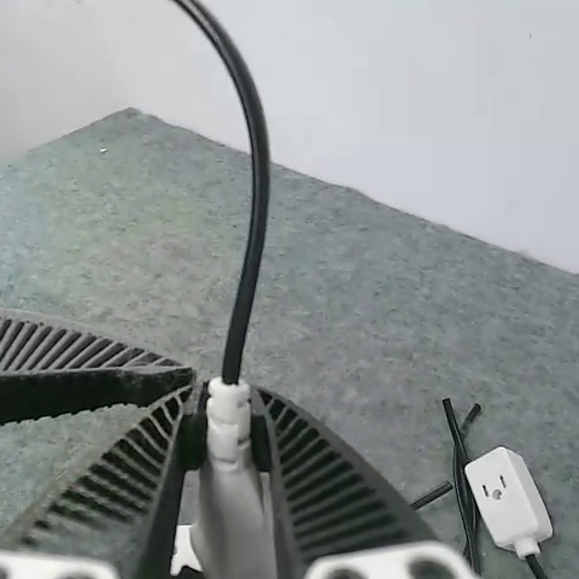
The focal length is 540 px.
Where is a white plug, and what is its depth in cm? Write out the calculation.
Location: (504, 491)
Edge pixels: (481, 517), (537, 491)
Size in pixels = √((537 − 481)² + (517 − 491)²) = 62 px
True size ≈ 3.3 cm
Depth = focal length × true size ÷ size in pixels = 540 × 3.3 ÷ 62 = 28.7 cm
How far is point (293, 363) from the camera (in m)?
0.398
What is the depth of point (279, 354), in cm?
40.5
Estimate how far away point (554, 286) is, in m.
0.462
